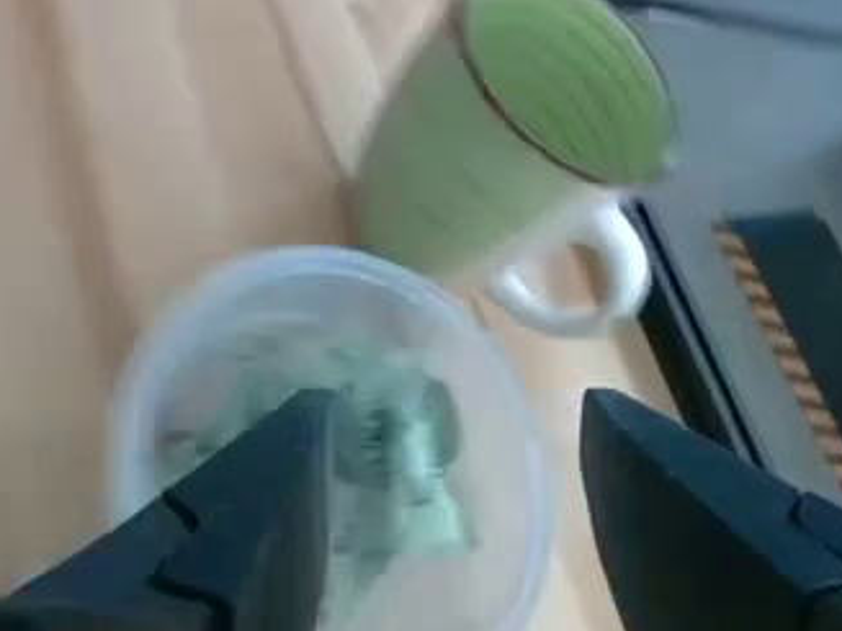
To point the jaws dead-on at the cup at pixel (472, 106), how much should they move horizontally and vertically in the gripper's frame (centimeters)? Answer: 1.1 right, 2.0 up
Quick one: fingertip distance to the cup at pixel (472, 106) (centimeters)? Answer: 15.2
